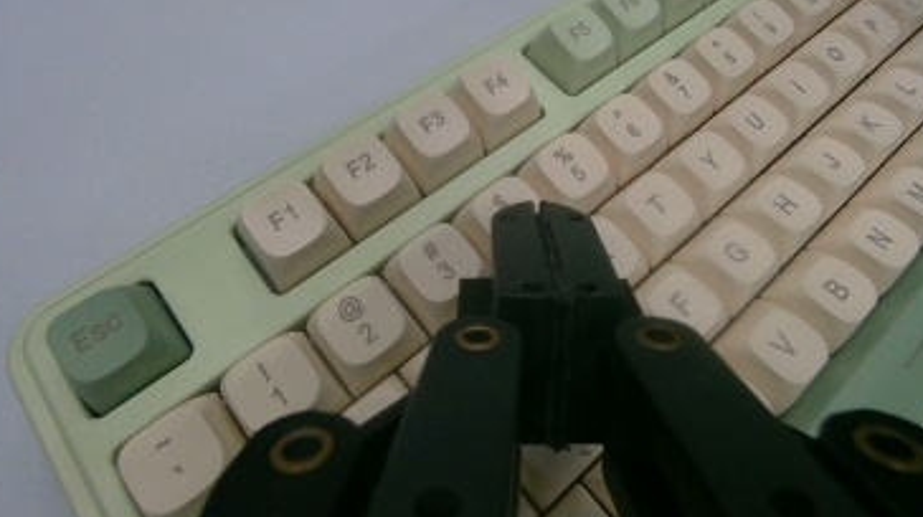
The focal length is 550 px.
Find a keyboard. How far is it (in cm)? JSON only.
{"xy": [754, 100], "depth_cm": 14.0}
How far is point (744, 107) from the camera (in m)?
0.139
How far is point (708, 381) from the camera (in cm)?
6.1
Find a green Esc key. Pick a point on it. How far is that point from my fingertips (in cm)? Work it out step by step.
Where the fingertips would meet: pixel (526, 254), depth ≈ 11.4 cm
Green Esc key: pixel (115, 338), depth ≈ 9.8 cm
Forward = object depth - fingertip depth = 9.8 - 11.4 = -1.6 cm
Right of the fingertips ≈ -7.5 cm
Down from the fingertips ≈ 1.4 cm
Distance = sqrt(forward^2 + right^2 + down^2) = sqrt((-1.6)^2 + (-7.5)^2 + 1.4^2) = 7.8 cm
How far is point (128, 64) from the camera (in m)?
0.183
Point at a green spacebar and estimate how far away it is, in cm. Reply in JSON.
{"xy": [891, 373], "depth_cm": 10.8}
